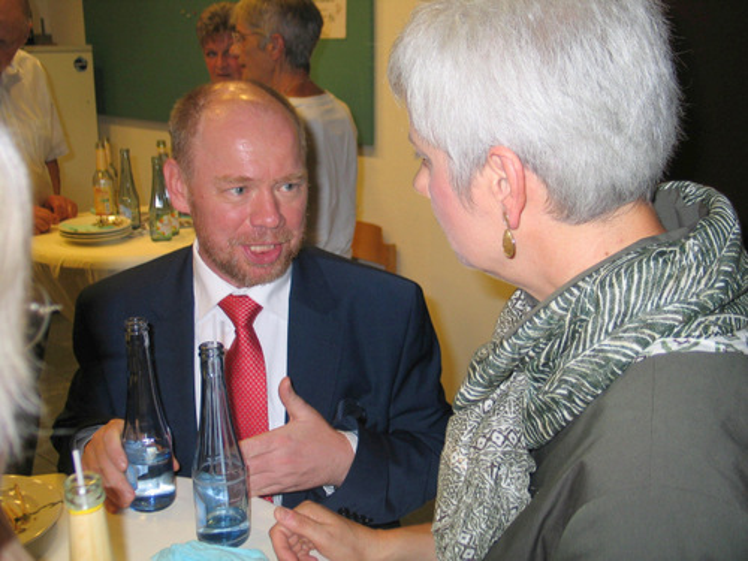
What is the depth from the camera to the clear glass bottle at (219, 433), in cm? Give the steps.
Edge pixels: (212, 342), (226, 547)
Real size parallel to the image plane ~ 36.5 cm
Size in pixels = sqrt((226 - 212)**2 + (547 - 342)**2) = 205 px
Focal length ~ 690 px
Depth = focal length * real size / size in pixels = 690 * 36.5 / 205 = 122.9 cm
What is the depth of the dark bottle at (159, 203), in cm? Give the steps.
Edge pixels: (159, 155), (159, 241)
Real size parallel to the image plane ~ 39.3 cm
Size in pixels = 241 - 155 = 86 px
Depth = focal length * real size / size in pixels = 690 * 39.3 / 86 = 315.3 cm
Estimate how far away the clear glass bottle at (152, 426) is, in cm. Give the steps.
Edge pixels: (132, 316), (157, 511)
Real size parallel to the image plane ~ 37.9 cm
Size in pixels = sqrt((157 - 132)**2 + (511 - 316)**2) = 197 px
Depth = focal length * real size / size in pixels = 690 * 37.9 / 197 = 132.7 cm
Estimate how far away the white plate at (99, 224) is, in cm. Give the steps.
Edge pixels: (57, 225), (131, 228)
Real size parallel to the image plane ~ 34.0 cm
Size in pixels = sqrt((131 - 57)**2 + (228 - 225)**2) = 74 px
Depth = focal length * real size / size in pixels = 690 * 34.0 / 74 = 317.0 cm
